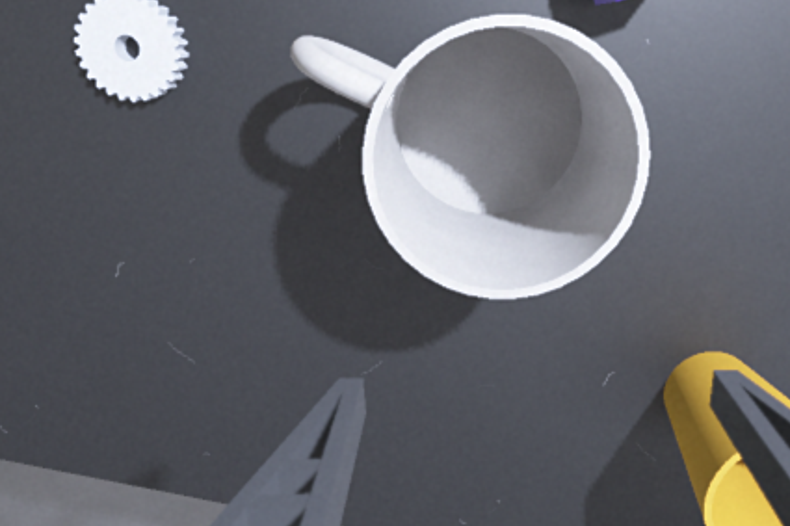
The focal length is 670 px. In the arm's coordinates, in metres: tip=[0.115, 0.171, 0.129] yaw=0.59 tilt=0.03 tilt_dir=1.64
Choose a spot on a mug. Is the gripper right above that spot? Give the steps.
Mug: pixel (495, 151)
Going straight down, the gripper lands at: (484, 170)
Gap right in the image ≈ 0.006 m
Gap up in the image ≈ 0.008 m
Image right, in the arm's axes = (cos(yaw), sin(yaw)) = (cos(0.59), sin(0.59)) = (0.831, 0.556)
Image up, in the arm's axes = (-sin(yaw), cos(yaw)) = (-0.556, 0.831)
Move = gap right × image right + gap up × image up = 0.006 × (0.831, 0.556) + 0.008 × (-0.556, 0.831) = (0.001, 0.010) m
Goal = tip + move = (0.115, 0.171) + (0.001, 0.010) = (0.116, 0.181) m
Distance to move = √(0.001² + 0.010²) = 0.010 m
Lined up (within 0.02 m)? 0.010 < 0.02, so yes
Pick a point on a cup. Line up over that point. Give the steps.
Cup: pixel (711, 458)
Going straight down, the gripper lands at: (484, 170)
Gap right in the image ≈ 0.087 m
Gap up in the image ≈ -0.106 m
Image right, in the arm's axes = (cos(yaw), sin(yaw)) = (cos(0.59), sin(0.59)) = (0.831, 0.556)
Image up, in the arm's axes = (-sin(yaw), cos(yaw)) = (-0.556, 0.831)
Move = gap right × image right + gap up × image up = 0.087 × (0.831, 0.556) + (-0.106) × (-0.556, 0.831) = (0.131, -0.040) m
Goal = tip + move = (0.115, 0.171) + (0.131, -0.040) = (0.246, 0.131) m
Distance to move = √(0.131² + (-0.040)²) = 0.137 m
Lined up already (within 0.02 m)? 0.137 ≥ 0.02, so no
